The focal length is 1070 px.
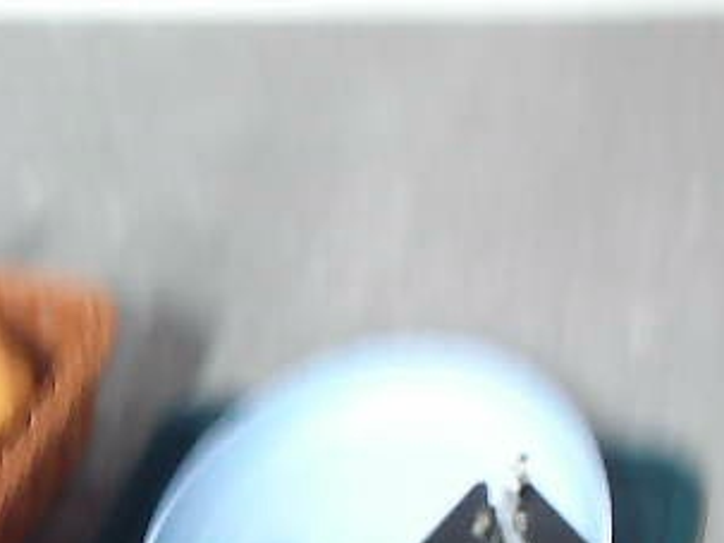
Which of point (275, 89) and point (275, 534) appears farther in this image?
point (275, 89)

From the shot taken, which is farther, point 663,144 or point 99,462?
point 663,144

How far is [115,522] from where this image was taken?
51.7 centimetres

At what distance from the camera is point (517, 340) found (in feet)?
1.733

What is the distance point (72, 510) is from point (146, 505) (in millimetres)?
40

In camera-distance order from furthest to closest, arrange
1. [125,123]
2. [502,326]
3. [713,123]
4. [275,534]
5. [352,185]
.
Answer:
[125,123] > [352,185] > [713,123] > [502,326] > [275,534]

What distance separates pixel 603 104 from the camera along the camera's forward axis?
626 mm

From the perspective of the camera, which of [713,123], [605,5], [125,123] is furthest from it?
[125,123]

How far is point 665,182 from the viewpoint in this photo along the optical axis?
571 millimetres

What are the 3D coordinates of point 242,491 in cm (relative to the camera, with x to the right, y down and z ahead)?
(-5.3, 9.9, 49.1)

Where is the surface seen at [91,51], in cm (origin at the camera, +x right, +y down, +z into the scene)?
(-19.0, -15.7, 80.9)

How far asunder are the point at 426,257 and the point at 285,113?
17.1 cm

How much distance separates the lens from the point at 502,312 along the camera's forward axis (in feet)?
1.782

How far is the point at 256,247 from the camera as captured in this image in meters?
0.628

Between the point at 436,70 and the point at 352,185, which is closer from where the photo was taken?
the point at 352,185

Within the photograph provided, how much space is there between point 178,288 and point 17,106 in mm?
246

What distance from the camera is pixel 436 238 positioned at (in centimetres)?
59.3

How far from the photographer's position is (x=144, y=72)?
775mm

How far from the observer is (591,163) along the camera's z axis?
59.6 cm

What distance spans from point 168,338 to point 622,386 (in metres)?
0.249

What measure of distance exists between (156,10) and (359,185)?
273 mm

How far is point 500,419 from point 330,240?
0.594 feet

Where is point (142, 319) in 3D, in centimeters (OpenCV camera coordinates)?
(-12.0, 2.7, 61.4)
